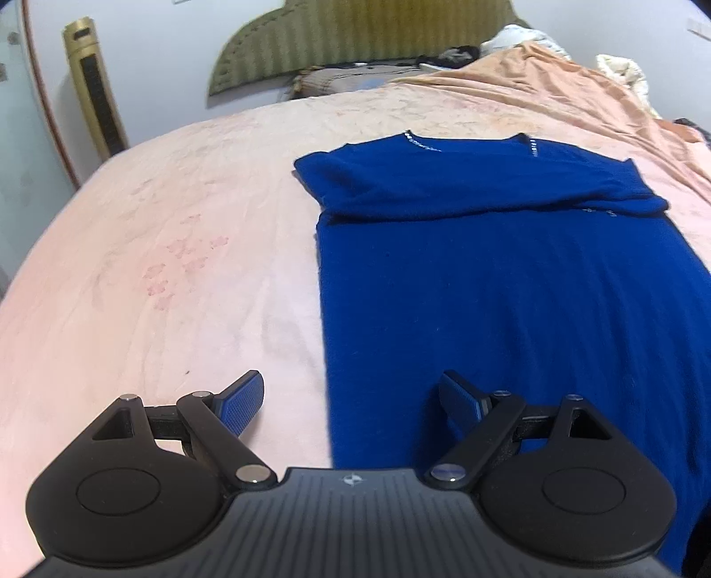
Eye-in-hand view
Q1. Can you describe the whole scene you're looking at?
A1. I'm looking across a bed covered in a pale pinkish sheet with faint reddish markings, with a blue garment laid out on it and its upper part folded over. Behind it are a rumpled peach cloth, some piled items and a curved striped headboard against a light wall, with a tall gold-and-black object standing at the left. My two black gripper fingers are open at the bottom of the view.

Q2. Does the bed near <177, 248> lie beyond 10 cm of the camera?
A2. yes

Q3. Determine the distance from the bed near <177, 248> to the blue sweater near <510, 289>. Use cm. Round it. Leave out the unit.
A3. 29

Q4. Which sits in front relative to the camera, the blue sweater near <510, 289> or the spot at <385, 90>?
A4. blue sweater near <510, 289>

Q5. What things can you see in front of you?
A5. I can see a folded blue garment, a bed with a pale pinkish sheet, a rumpled peach cloth, a curved striped headboard, some items piled at the back, a tall gold-and-black object by the wall, and my own black gripper fingers.

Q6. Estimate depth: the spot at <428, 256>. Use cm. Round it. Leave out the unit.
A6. 24

